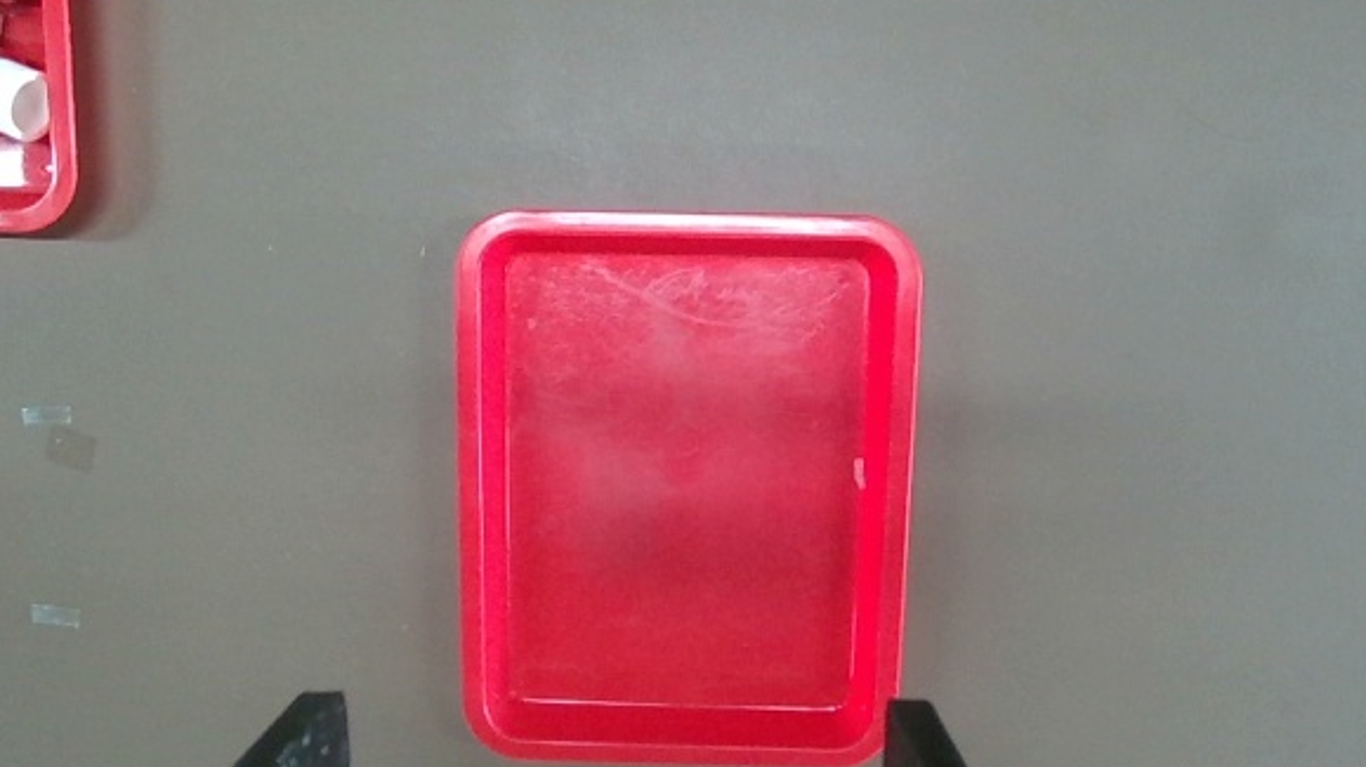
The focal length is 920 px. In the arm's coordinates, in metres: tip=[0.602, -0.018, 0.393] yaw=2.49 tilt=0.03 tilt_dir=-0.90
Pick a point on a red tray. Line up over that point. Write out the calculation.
Red tray: pixel (687, 383)
Going straight down, the gripper lands at: (682, 413)
Error right in the picture ≈ 0.004 m
Error up in the picture ≈ 0.018 m
Picture right, in the arm's axes = (cos(yaw), sin(yaw)) = (cos(2.49), sin(2.49)) = (-0.795, 0.606)
Picture up, in the arm's axes = (-sin(yaw), cos(yaw)) = (-0.606, -0.795)
Move = error right * picture right + error up * picture up = 0.004 * (-0.795, 0.606) + 0.018 * (-0.606, -0.795) = (-0.014, -0.012) m
Target = tip + move = (0.602, -0.018) + (-0.014, -0.012) = (0.588, -0.030) m
Length of the move = sqrt((-0.014)^2 + (-0.012)^2) = 0.018 m
Lined up to begin with (within 0.02 m)? 0.018 < 0.02, so yes
